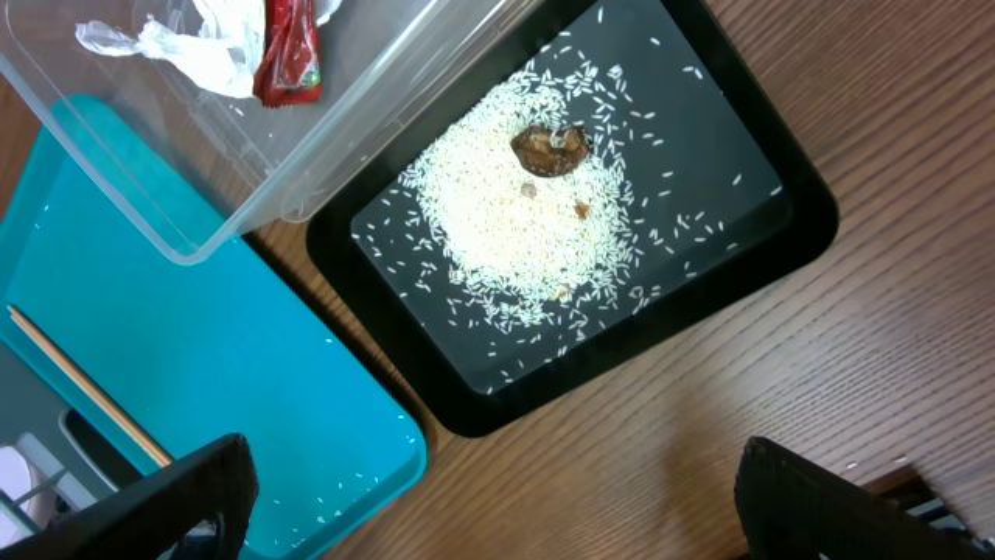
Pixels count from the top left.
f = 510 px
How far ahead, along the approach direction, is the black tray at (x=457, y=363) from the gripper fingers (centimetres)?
Approximately 24.6 cm.
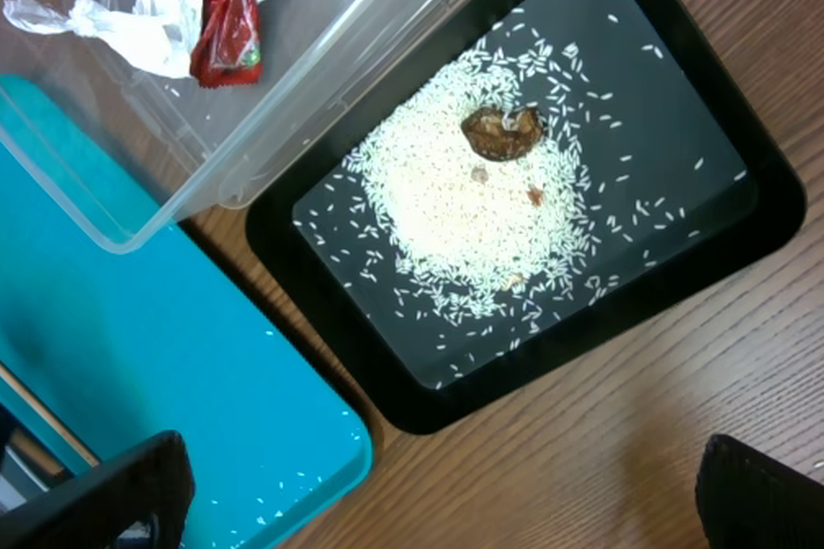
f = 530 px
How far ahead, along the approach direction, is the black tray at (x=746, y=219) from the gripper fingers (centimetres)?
Approximately 20.2 cm.
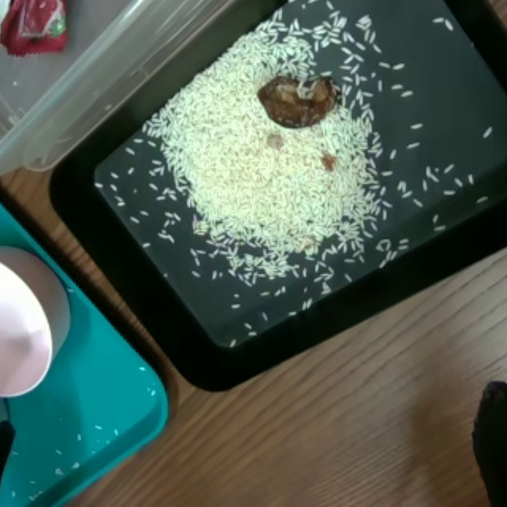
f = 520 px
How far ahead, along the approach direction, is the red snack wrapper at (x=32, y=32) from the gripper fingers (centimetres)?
Approximately 26.6 cm.
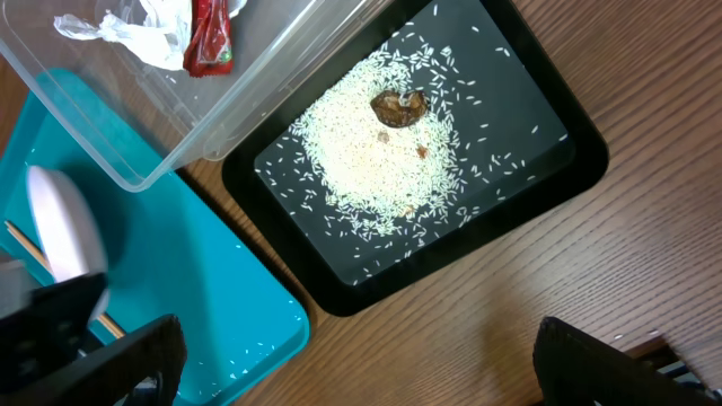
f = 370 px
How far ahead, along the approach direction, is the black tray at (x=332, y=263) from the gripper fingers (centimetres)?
Approximately 24.6 cm.
